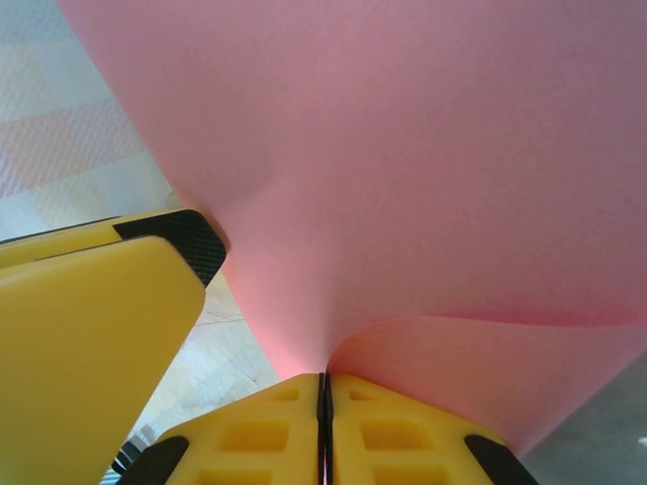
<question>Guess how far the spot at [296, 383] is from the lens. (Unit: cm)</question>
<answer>8.2 centimeters</answer>
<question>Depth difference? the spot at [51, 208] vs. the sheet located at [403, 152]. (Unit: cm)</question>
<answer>15.1 centimeters</answer>
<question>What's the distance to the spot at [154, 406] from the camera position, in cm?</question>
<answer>26.6 centimeters</answer>
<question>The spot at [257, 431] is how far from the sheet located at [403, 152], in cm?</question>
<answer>5.3 centimeters</answer>
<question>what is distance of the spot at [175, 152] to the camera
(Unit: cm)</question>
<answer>9.7 centimeters</answer>
